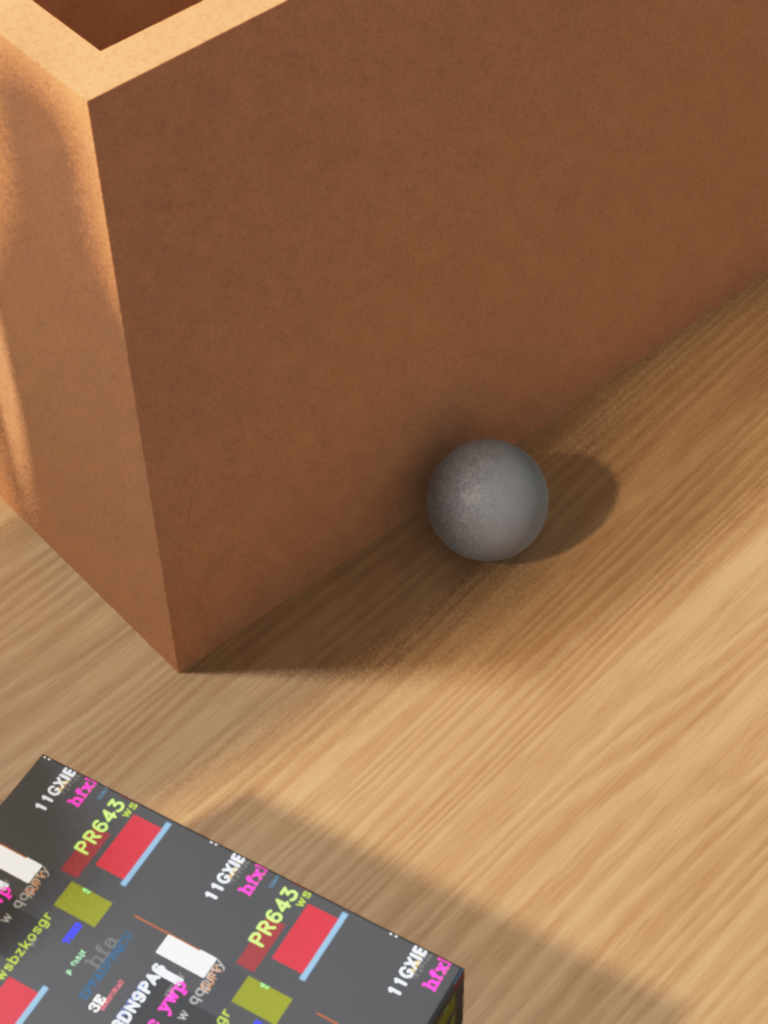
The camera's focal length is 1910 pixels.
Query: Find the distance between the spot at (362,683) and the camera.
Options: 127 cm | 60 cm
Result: 60 cm
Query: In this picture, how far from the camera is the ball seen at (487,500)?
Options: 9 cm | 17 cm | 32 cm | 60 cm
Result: 60 cm
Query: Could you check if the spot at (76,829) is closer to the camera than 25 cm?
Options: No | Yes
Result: No
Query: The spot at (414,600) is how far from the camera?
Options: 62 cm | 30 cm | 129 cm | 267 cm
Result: 62 cm
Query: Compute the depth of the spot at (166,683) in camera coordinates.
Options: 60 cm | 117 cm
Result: 60 cm
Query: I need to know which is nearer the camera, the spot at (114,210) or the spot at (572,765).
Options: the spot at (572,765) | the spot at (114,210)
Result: the spot at (114,210)
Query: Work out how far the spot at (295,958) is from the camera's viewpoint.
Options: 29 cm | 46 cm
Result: 46 cm
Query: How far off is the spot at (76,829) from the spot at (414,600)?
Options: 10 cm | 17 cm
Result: 17 cm
